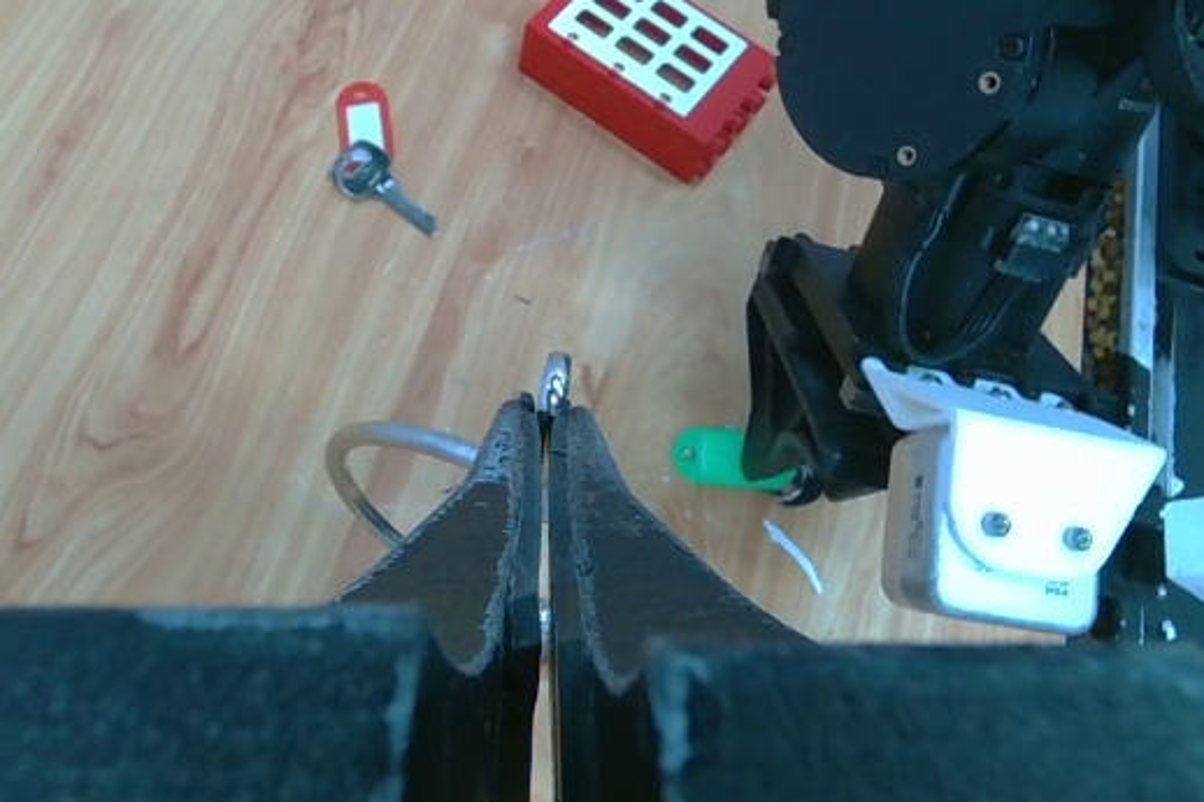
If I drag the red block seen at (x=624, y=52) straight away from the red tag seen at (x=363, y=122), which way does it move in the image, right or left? right
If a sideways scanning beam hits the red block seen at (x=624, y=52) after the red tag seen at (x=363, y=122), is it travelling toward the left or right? right
